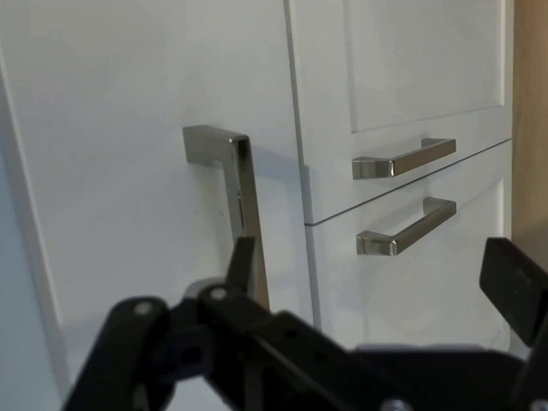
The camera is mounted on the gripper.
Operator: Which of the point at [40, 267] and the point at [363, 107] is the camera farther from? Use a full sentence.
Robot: Given the point at [40, 267] and the point at [363, 107], the farther one from the lens is the point at [363, 107].
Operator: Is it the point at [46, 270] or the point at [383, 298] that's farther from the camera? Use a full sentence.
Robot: For the point at [46, 270] versus the point at [383, 298], the deeper object is the point at [383, 298].
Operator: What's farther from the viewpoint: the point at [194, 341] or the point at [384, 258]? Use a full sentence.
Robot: Between the point at [194, 341] and the point at [384, 258], the more distant from the lens is the point at [384, 258].
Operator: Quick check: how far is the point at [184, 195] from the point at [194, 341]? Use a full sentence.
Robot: The straight-line distance between the point at [184, 195] and the point at [194, 341] is 10.4 cm.
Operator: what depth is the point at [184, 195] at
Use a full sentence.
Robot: Looking through the camera, the point at [184, 195] is about 20.7 cm away.
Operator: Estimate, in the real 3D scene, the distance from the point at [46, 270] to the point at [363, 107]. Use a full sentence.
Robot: In the real scene, the point at [46, 270] and the point at [363, 107] are separated by 25.6 cm, point to point.
